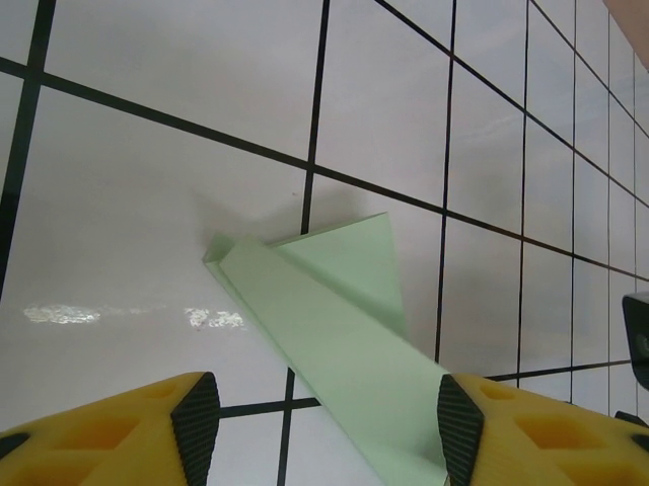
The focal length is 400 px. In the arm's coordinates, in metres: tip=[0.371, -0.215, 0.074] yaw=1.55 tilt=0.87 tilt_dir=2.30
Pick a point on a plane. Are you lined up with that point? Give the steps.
Plane: pixel (345, 344)
Spot straight below the gripper: (209, 353)
Gap right in the picture ≈ 0.057 m
Gap up in the picture ≈ -0.001 m
Picture right, in the arm's axes = (cos(yaw), sin(yaw)) = (cos(1.55), sin(1.55)) = (0.021, 1.000)
Picture up, in the arm's axes = (-sin(yaw), cos(yaw)) = (-1.000, 0.021)
Move = gap right · picture right + gap up · picture up = 0.057 · (0.021, 1.000) + (-0.001) · (-1.000, 0.021) = (0.002, 0.057) m
Target = tip + move = (0.371, -0.215) + (0.002, 0.057) = (0.373, -0.158) m
Length of the move = √(0.002² + 0.057²) = 0.057 m
Lined up (within 0.02 m)? 0.057 ≥ 0.02, so no
